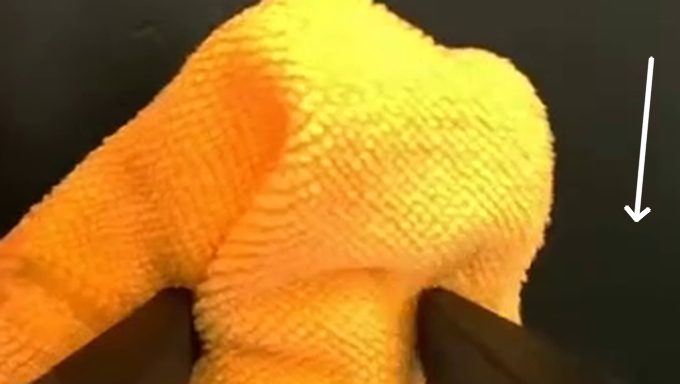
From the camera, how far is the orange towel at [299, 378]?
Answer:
approx. 9.8 cm
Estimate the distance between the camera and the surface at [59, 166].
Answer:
approx. 10.6 cm
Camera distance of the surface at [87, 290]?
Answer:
approx. 9.4 cm
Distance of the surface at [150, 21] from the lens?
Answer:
approx. 10.6 cm
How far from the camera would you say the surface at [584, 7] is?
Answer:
approx. 12.7 cm
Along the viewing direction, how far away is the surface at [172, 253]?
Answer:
approx. 9.6 cm
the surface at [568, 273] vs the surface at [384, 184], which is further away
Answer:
the surface at [568, 273]
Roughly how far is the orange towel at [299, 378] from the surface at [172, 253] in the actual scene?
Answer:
approx. 2.7 cm
